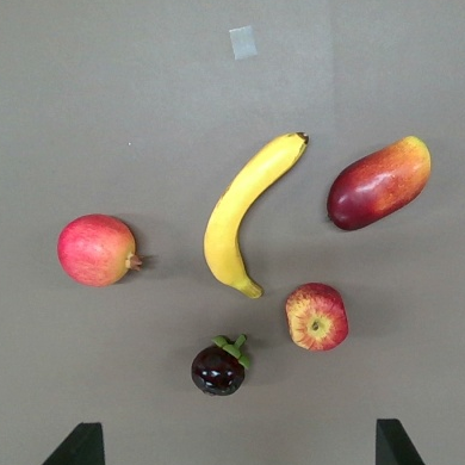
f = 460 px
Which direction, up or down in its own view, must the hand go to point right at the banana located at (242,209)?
Up.

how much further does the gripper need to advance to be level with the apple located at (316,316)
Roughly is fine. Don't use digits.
Thirty-two centimetres.

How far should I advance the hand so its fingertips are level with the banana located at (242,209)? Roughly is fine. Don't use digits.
Thirty-three centimetres.

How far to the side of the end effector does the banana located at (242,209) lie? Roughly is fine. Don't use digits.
Two centimetres left.

